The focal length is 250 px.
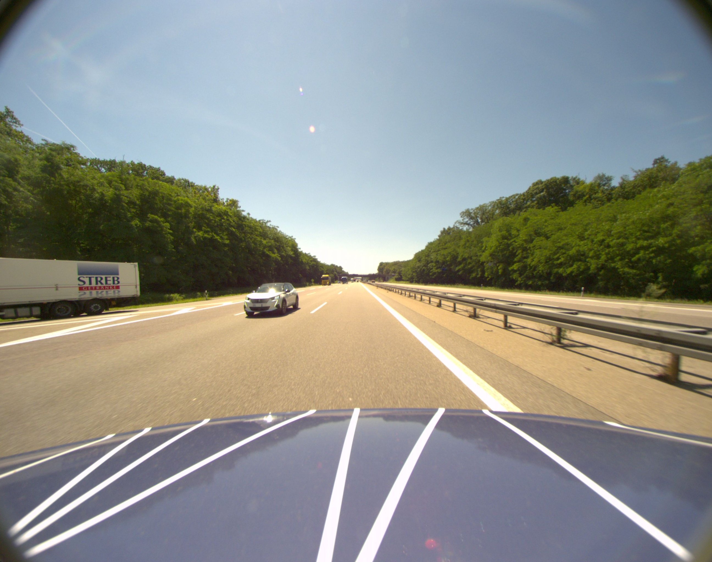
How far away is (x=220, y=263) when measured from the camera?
3862 cm

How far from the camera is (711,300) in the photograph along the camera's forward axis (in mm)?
23496

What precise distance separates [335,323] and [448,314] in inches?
207

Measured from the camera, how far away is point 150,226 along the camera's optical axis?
2730 cm

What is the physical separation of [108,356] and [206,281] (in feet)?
119

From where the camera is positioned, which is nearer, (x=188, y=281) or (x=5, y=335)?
(x=5, y=335)

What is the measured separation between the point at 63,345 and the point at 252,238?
43659 millimetres

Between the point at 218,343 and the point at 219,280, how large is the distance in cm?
3915

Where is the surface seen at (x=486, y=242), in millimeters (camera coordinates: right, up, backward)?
(27923, 9024, -54178)

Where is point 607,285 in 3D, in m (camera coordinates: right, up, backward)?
(32.56, -0.25, -32.51)

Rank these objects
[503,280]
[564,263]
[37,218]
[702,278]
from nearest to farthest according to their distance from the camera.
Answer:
[702,278], [37,218], [564,263], [503,280]

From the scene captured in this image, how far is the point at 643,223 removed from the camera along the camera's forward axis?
2609cm

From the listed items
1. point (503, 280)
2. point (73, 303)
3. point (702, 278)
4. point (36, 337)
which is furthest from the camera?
point (503, 280)

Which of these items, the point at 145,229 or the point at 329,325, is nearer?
the point at 329,325

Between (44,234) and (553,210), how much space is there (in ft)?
231

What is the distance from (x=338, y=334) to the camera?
764 cm

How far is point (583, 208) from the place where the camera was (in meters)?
39.0

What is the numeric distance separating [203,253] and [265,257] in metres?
23.2

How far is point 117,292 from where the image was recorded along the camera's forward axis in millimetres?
16489

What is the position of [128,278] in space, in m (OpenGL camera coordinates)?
(-15.63, 0.36, -17.09)

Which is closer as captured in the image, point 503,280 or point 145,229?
point 145,229

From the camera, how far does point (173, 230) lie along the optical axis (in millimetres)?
33442

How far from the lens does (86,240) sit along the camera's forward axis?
79.8ft
